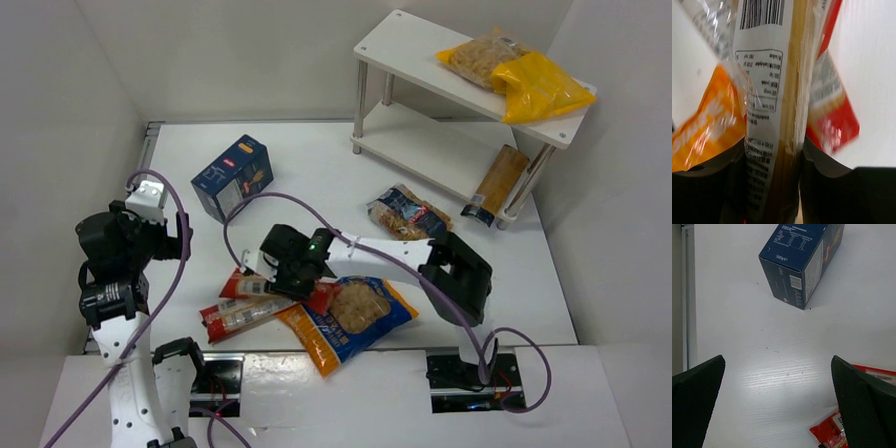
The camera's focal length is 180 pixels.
Operator: How far does the orange-and-blue pasta bag at pixel (694,133) lie from the point of view of this shot? In centimeters, please. Roughly is fine. Reply in plain English.
Robot: 16cm.
Operator: Please report the distance between the lens and point (879,58). In centimeters, please. Roughly is fine. Reply in plain English.
Robot: Around 17cm.
Operator: camera to point (882,87) distance pls
In centimeters, please. Roughly is fine. Reply in plain English.
Robot: About 18cm from the camera.
Operator: Straight-line distance, the orange-and-blue pasta bag at pixel (694,133) to point (852,8)? In centimeters, please. Roughly is fine. Reply in plain English.
Robot: It comes to 18cm.
Operator: What's the z-distance of point (834,49) from the camera? In centimeters, please. Roughly is fine. Reply in plain English.
Robot: Close to 17cm.
